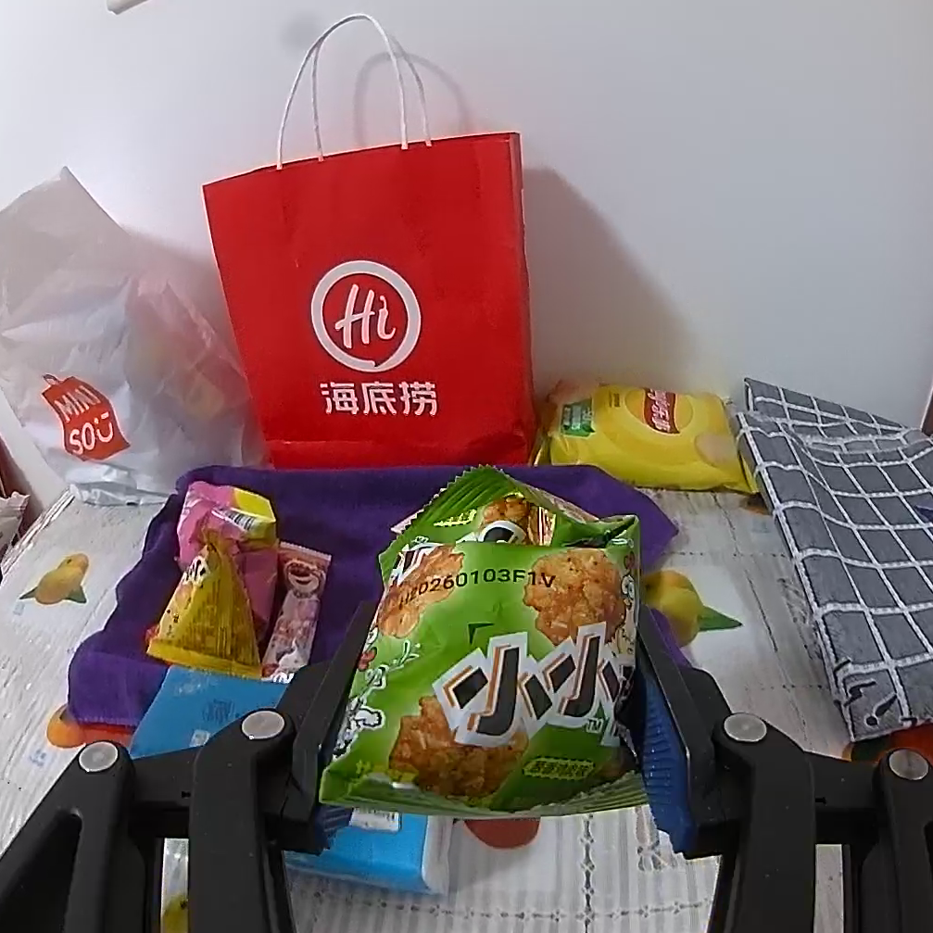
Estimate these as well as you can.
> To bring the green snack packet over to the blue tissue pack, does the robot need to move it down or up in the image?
down
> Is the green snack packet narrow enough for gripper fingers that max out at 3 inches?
Yep
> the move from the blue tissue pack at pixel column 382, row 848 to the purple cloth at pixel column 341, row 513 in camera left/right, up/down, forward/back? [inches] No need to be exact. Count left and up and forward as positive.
3, 4, 10
